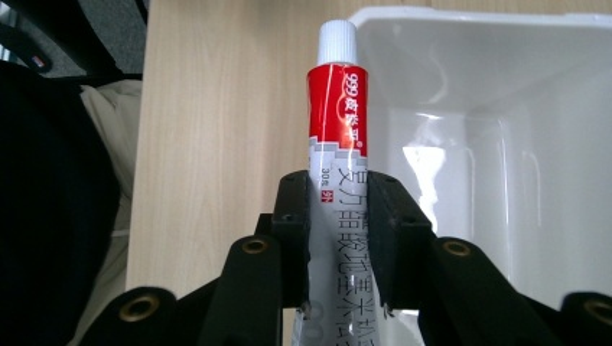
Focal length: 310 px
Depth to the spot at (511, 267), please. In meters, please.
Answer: 0.275 meters
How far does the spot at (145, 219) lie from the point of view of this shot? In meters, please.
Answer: 0.289 meters
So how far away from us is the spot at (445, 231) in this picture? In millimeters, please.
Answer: 281 millimeters
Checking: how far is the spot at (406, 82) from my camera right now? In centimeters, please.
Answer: 25.1 centimeters
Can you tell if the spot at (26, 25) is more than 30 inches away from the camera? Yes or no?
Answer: Yes
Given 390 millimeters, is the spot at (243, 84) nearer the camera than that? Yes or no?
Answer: Yes
